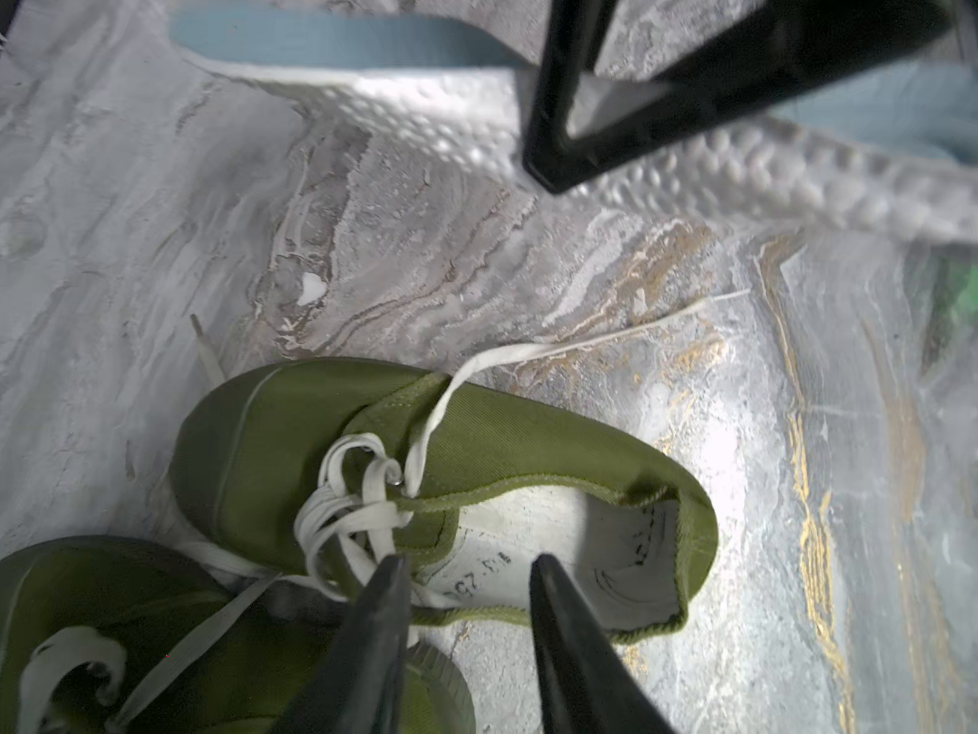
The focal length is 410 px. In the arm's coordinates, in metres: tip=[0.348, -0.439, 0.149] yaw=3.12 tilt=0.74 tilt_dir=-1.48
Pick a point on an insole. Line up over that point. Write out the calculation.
Insole: at (496, 556)
Where the gripper would land: (498, 518)
Offset right in the image ≈ -0.002 m
Offset up in the image ≈ -0.016 m
Image right, in the arm's axes = (cos(yaw), sin(yaw)) = (cos(3.12), sin(3.12)) = (-1.000, 0.022)
Image up, in the arm's axes = (-sin(yaw), cos(yaw)) = (-0.022, -1.000)
Move = offset right × image right + offset up × image up = -0.002 × (-1.000, 0.022) + (-0.016) × (-0.022, -1.000) = (0.002, 0.016) m
Goal = tip + move = (0.348, -0.439) + (0.002, 0.016) = (0.350, -0.423) m
Length of the move = √(0.002² + 0.016²) = 0.016 m
Lined up already (within 0.02 m)? 0.016 < 0.02, so yes
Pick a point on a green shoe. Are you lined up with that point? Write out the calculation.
Green shoe: at (520, 480)
Where the gripper would land: (498, 518)
Offset right in the image ≈ 0.012 m
Offset up in the image ≈ 0.019 m
Image right, in the arm's axes = (cos(yaw), sin(yaw)) = (cos(3.12), sin(3.12)) = (-1.000, 0.022)
Image up, in the arm's axes = (-sin(yaw), cos(yaw)) = (-0.022, -1.000)
Move = offset right × image right + offset up × image up = 0.012 × (-1.000, 0.022) + 0.019 × (-0.022, -1.000) = (-0.012, -0.019) m
Goal = tip + move = (0.348, -0.439) + (-0.012, -0.019) = (0.336, -0.458) m
Length of the move = √((-0.012)² + (-0.019)²) = 0.022 m
Lined up (within 0.02 m)? 0.022 ≥ 0.02, so no
